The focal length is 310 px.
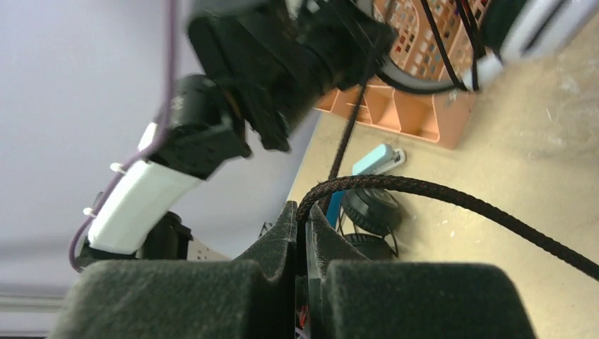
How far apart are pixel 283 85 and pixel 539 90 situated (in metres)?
0.365

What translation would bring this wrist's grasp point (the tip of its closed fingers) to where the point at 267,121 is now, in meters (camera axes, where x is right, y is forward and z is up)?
(-0.029, 0.098, 0.058)

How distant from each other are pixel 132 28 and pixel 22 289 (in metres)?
0.648

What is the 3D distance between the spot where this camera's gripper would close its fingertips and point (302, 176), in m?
0.693

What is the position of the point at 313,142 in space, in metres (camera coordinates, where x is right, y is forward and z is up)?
(0.022, 0.838, 0.088)

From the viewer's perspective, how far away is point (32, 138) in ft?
2.053

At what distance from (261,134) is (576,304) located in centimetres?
36.5

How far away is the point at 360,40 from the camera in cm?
27.7

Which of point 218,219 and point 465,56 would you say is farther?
point 218,219

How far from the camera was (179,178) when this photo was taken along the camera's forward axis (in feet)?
0.937

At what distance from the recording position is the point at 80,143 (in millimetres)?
663

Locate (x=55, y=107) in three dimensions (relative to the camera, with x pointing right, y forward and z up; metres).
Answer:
(-0.517, 0.627, 0.139)

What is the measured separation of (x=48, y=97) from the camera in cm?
61.7

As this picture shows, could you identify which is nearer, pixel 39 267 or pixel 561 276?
pixel 561 276

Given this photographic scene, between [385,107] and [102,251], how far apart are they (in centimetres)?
50.8

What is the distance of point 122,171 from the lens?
0.307 meters

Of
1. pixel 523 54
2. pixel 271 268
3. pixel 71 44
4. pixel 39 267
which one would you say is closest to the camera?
pixel 271 268

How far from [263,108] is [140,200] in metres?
0.174

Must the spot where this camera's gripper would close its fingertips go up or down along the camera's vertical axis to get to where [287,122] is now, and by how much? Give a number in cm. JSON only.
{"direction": "up", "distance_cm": 5.7}

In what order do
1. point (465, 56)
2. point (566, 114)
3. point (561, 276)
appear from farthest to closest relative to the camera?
1. point (465, 56)
2. point (566, 114)
3. point (561, 276)

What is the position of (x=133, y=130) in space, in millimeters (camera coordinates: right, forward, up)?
(-396, 701, 102)

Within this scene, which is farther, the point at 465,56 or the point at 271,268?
the point at 465,56

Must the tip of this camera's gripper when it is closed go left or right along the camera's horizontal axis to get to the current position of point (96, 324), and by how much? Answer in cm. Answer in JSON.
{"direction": "left", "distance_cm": 1.9}

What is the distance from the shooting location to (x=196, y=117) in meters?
0.236

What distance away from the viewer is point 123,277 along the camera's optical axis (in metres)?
0.033

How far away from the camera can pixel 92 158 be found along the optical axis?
68.2 centimetres

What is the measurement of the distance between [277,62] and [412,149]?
394 mm
